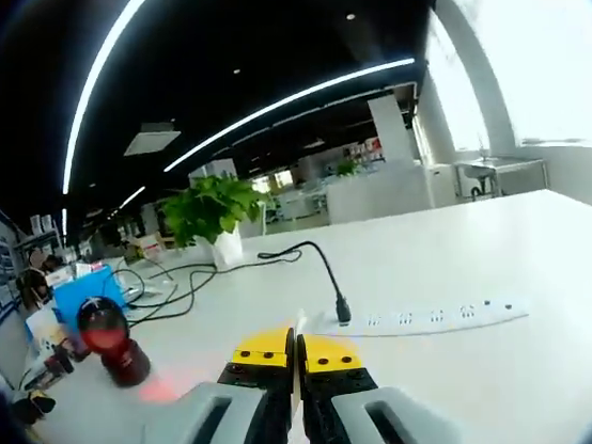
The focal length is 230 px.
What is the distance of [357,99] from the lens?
4492 mm

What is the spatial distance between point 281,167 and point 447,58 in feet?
13.58

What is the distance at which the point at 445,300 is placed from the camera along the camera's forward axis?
0.809 feet

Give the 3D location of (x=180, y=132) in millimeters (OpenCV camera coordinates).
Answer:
(-2093, -1588, 3455)

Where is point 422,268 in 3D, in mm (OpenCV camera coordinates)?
(224, 83, 352)

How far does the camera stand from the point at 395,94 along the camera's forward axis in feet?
13.98

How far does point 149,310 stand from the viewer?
47.4 centimetres

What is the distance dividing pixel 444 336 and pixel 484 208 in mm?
545

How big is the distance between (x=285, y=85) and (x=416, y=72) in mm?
2573

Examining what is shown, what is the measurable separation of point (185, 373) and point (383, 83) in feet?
16.64

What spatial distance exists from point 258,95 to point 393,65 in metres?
2.31

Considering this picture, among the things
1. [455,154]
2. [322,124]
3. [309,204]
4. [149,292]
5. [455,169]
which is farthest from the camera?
[322,124]

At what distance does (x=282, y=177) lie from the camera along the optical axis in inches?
205.66

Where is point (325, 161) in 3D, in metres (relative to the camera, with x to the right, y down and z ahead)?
(0.693, -1.439, 5.236)

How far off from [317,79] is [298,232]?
10.835 ft

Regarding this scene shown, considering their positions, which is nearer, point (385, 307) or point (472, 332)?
point (472, 332)

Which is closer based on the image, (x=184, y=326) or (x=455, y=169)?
(x=184, y=326)

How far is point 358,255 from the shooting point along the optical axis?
1.664ft

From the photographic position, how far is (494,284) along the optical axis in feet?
0.73

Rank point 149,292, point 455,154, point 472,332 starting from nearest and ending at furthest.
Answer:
1. point 472,332
2. point 149,292
3. point 455,154

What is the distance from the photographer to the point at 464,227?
446 mm

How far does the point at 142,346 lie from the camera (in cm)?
30.9

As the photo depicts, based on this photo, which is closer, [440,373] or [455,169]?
[440,373]
